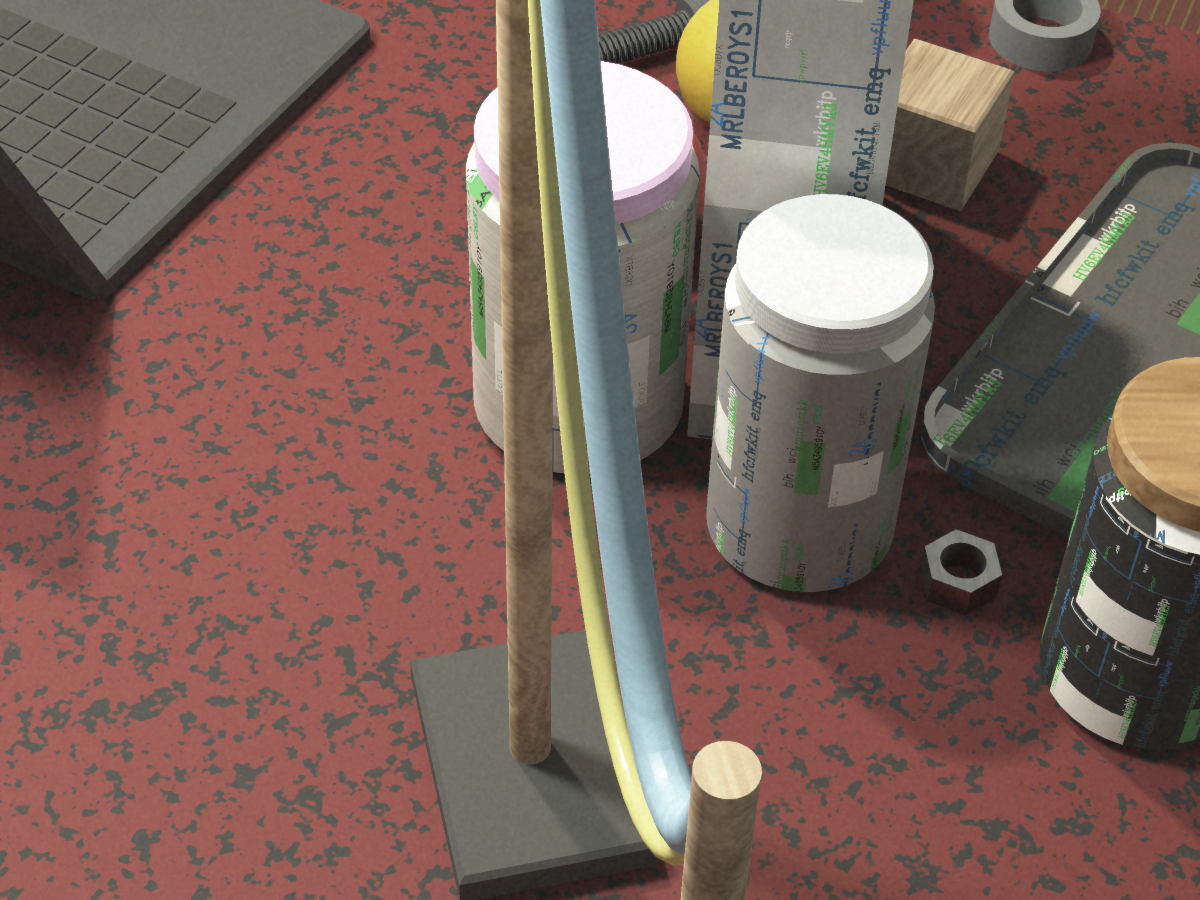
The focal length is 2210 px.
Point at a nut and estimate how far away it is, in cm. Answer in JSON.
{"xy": [965, 557], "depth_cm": 81.5}
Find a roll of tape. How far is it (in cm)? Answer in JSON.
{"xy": [1044, 40], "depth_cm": 100.3}
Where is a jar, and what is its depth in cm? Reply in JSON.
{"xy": [818, 390], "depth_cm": 72.4}
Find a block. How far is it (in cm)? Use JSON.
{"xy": [946, 123], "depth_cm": 92.0}
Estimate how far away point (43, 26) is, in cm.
100.3
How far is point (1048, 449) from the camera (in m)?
0.85
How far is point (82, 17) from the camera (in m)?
1.01
